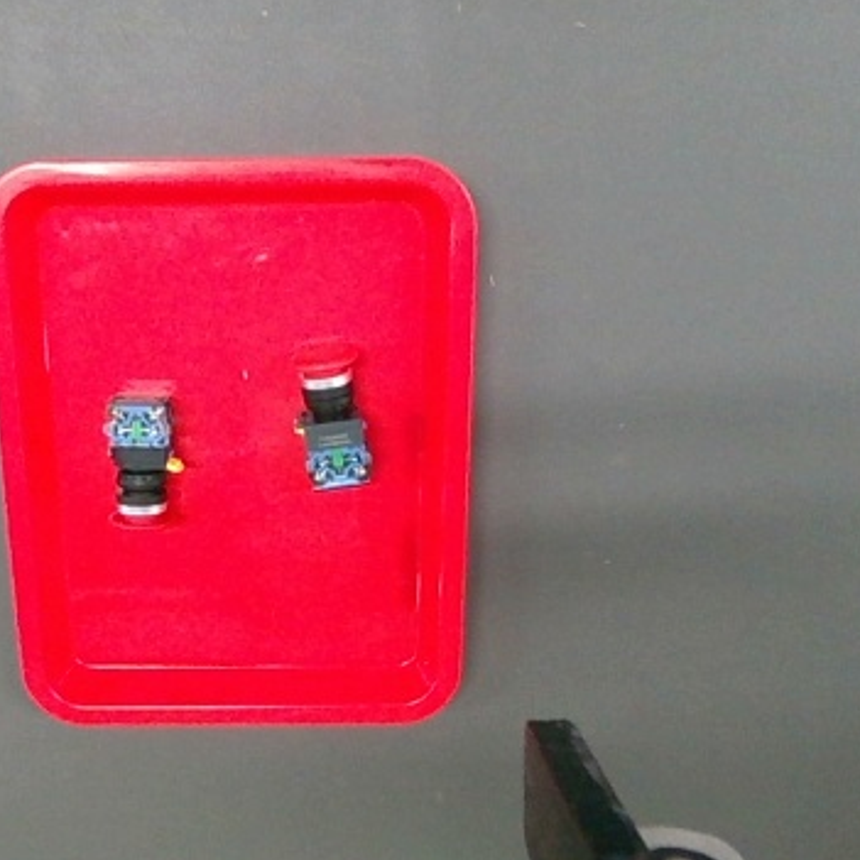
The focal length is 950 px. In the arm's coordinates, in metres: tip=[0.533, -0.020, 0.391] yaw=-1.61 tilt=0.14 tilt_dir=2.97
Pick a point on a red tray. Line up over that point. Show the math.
Red tray: at (280, 599)
Spot straight below the gripper: (304, 391)
Offset right in the picture ≈ -0.018 m
Offset up in the picture ≈ -0.136 m
Picture right, in the arm's axes = (cos(yaw), sin(yaw)) = (cos(-1.61), sin(-1.61)) = (-0.039, -0.999)
Picture up, in the arm's axes = (-sin(yaw), cos(yaw)) = (0.999, -0.039)
Move = offset right × picture right + offset up × picture up = -0.018 × (-0.039, -0.999) + (-0.136) × (0.999, -0.039) = (-0.135, 0.023) m
Target = tip + move = (0.533, -0.020) + (-0.135, 0.023) = (0.398, 0.003) m
Length of the move = √((-0.135)² + 0.023²) = 0.137 m
Lined up before moving (within 0.02 m)? 0.137 ≥ 0.02, so no
